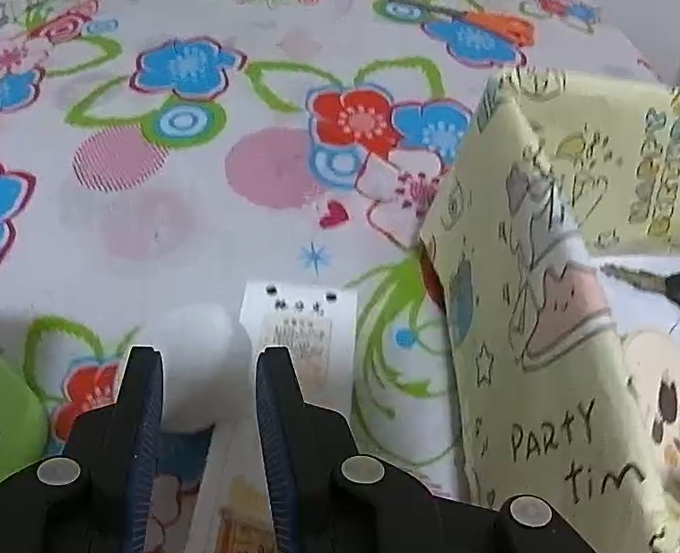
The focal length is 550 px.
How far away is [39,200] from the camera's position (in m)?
0.250

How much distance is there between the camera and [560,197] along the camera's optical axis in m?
0.134

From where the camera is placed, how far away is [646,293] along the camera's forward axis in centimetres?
23.7

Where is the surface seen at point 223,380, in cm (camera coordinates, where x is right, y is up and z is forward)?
(-3.5, -3.2, 16.7)

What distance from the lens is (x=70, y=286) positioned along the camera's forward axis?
221 millimetres

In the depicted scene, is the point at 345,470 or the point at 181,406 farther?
the point at 181,406

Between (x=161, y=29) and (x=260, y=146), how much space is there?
168 millimetres

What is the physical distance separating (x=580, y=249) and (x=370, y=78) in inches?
9.98

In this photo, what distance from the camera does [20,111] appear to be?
29.8 centimetres

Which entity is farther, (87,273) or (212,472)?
(87,273)

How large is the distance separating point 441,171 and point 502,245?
5.36 inches

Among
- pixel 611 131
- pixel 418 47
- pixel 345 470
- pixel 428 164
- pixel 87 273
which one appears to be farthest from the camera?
pixel 418 47

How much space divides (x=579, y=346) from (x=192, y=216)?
7.49 inches

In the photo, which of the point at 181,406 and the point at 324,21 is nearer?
the point at 181,406

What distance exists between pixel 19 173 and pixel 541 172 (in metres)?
0.261

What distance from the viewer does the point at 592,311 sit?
4.50 inches

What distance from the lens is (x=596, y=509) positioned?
0.334ft

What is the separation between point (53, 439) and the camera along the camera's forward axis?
177mm

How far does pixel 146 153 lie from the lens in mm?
278

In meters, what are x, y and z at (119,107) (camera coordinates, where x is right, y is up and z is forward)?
(-0.131, 0.103, 0.305)

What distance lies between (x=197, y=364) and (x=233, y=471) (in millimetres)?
36

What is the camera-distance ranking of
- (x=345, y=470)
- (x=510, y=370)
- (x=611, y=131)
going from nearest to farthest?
(x=345, y=470), (x=510, y=370), (x=611, y=131)

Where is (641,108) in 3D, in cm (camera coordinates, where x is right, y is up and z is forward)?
(11.8, 5.8, 18.1)
